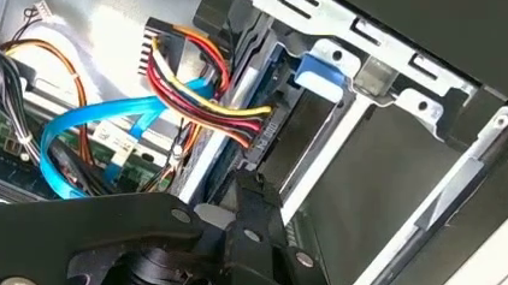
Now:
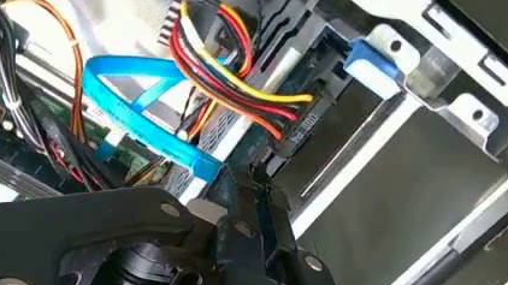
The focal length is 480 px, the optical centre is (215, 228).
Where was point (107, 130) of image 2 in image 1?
[113, 151]
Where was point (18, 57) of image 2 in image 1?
[28, 94]
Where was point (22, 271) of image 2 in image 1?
on the gripper
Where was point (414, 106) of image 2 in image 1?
[365, 104]
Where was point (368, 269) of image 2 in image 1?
[361, 255]
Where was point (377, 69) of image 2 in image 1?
[322, 78]
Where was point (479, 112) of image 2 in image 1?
[424, 103]
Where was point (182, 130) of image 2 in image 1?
[177, 145]
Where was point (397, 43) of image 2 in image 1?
[338, 53]
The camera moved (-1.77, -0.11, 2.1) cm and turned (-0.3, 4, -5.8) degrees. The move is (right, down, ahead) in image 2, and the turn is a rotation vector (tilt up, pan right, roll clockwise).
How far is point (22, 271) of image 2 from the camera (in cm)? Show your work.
In image 1: it moves with the camera, so can't triangulate
Depth by eye ≈ 7.4 cm
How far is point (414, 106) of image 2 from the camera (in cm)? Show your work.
In image 1: (365, 104)
Lens distortion: small
Without the rotation = (365, 104) rotated by (0.3, -4, 5.8) degrees = (341, 118)
Parallax in x = 341 - 414 = -73 px
Pixels from centre = 341 - 215 = 126 px
Depth = (focal length * move right - pixels from centre * move ahead) / parallax = (480 * (-1.77) - 126 * 2.1) / (-73) = (-849.6 - 264.6) / (-73) = -1114.2 / (-73) = 15.3 cm
